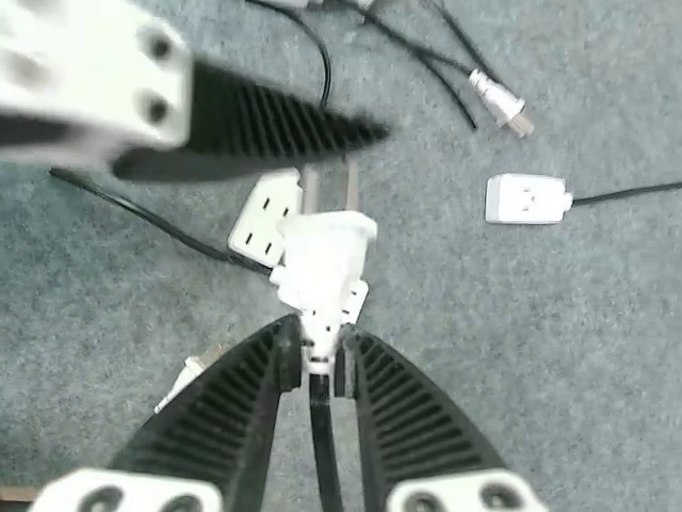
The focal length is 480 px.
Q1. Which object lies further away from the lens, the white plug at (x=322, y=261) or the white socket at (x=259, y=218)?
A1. It's the white socket.

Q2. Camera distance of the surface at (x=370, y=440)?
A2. Close to 92 millimetres.

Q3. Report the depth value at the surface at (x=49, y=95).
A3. Estimated at 73 millimetres.

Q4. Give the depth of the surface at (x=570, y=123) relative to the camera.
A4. Estimated at 340 millimetres.

